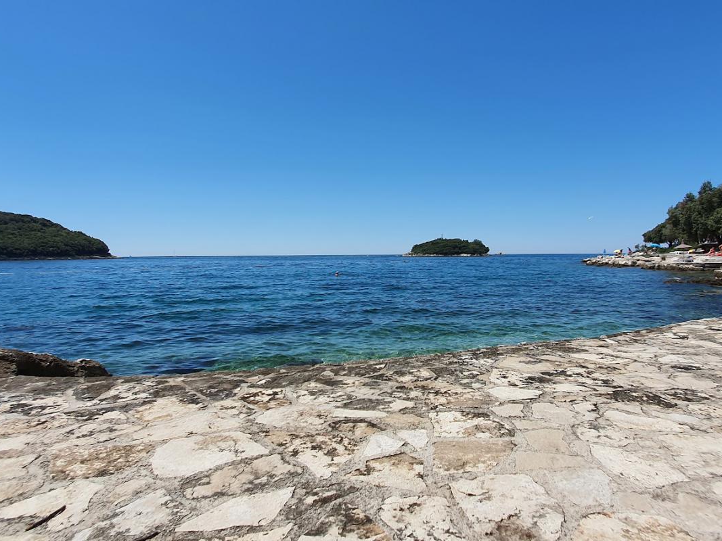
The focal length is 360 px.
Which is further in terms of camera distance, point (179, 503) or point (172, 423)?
point (172, 423)

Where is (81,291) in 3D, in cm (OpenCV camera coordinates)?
(-1779, 140, 2479)

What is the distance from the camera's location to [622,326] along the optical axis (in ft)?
35.8

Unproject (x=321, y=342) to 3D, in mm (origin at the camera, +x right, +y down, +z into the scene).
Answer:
(-996, 1920, 9721)

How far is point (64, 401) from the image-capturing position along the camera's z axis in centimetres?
366

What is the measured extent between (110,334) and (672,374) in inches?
515

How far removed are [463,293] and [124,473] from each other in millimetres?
20814

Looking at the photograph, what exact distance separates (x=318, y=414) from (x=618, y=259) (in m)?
67.7

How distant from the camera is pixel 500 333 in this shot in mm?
10374

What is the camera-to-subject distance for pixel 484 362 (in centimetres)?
453

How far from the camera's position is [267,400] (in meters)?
3.52

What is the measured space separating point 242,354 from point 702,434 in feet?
26.7

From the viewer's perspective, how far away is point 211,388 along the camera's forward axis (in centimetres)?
393

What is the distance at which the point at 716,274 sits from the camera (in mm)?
24046

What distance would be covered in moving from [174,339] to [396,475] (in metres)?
9.83

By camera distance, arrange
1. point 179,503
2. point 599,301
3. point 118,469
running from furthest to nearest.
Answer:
point 599,301 > point 118,469 > point 179,503

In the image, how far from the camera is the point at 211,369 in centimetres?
770

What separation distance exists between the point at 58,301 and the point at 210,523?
913 inches

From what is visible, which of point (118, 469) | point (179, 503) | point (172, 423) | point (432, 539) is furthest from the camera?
point (172, 423)

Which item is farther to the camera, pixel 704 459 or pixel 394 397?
pixel 394 397

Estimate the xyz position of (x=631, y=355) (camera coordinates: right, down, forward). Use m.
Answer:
(3.64, 1.15, 4.61)

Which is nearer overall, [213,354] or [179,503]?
[179,503]

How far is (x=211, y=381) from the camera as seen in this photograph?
4189 millimetres
